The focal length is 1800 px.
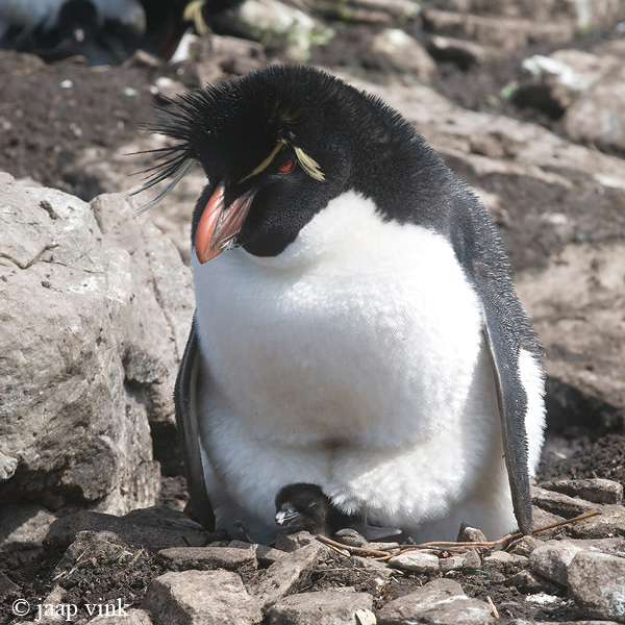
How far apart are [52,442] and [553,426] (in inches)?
171

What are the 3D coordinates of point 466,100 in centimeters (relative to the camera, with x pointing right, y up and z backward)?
(138, 191, -1620)

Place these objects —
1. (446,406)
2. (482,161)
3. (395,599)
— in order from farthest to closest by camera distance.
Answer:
(482,161) → (446,406) → (395,599)

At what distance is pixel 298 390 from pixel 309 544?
1.94ft

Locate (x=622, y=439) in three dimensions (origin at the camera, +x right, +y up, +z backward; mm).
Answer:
(1520, -621, -8836)

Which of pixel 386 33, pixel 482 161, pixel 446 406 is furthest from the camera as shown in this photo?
pixel 386 33

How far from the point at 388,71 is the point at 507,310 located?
33.3ft

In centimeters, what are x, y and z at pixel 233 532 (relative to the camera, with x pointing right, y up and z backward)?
(-27, -75, -612)

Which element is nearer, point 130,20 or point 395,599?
point 395,599

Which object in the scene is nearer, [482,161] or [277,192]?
[277,192]

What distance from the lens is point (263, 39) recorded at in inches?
661

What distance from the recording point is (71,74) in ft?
47.3

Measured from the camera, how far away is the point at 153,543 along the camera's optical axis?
5.68 metres

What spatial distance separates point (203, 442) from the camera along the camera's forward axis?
655 cm

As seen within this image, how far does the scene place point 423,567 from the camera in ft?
17.3

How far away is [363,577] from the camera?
5.16m

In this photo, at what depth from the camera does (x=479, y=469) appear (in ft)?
20.0

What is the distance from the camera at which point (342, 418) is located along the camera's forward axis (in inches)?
231

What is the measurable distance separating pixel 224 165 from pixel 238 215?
0.17 metres

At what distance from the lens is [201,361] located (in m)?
6.46

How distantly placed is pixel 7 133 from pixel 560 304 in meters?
4.10

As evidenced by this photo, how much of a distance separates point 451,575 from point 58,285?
67.9 inches
